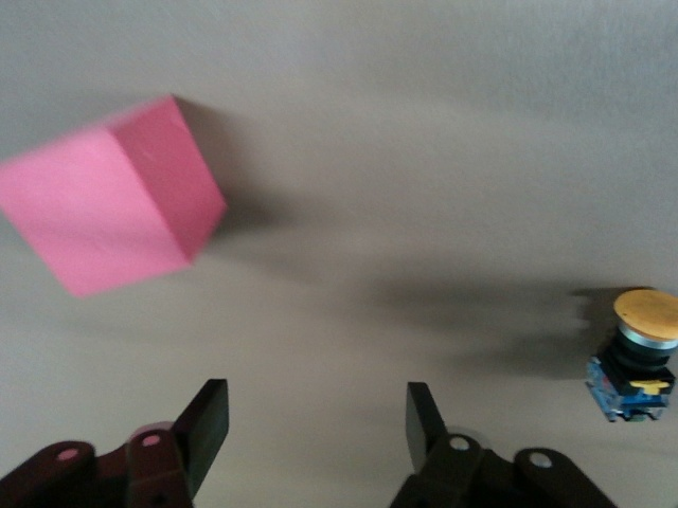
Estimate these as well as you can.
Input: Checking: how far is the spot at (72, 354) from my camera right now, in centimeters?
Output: 28.2
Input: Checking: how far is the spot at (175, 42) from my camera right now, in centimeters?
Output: 17.9
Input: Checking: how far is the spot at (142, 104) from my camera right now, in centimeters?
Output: 19.2
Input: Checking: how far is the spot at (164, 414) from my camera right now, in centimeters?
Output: 31.4
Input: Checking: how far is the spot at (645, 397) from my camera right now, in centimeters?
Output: 24.0
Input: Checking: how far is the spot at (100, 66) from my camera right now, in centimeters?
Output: 18.4
